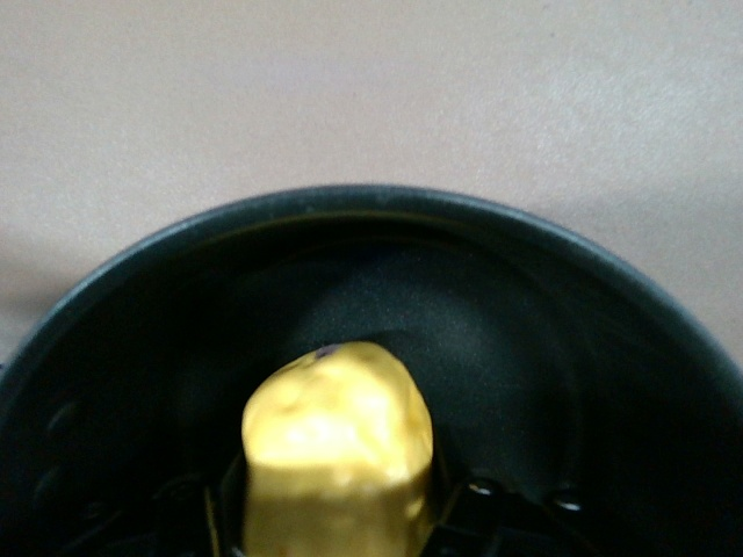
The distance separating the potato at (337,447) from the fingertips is 47 millimetres.
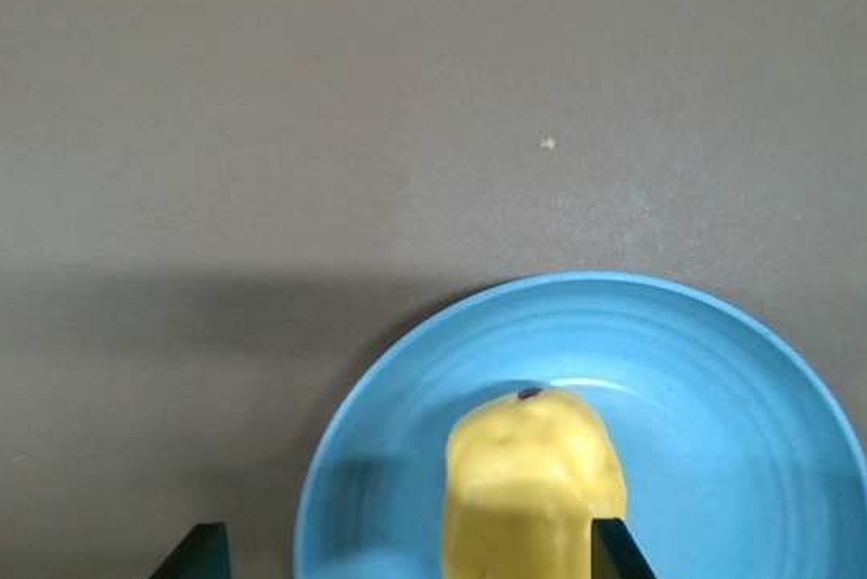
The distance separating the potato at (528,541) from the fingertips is 34 millimetres.
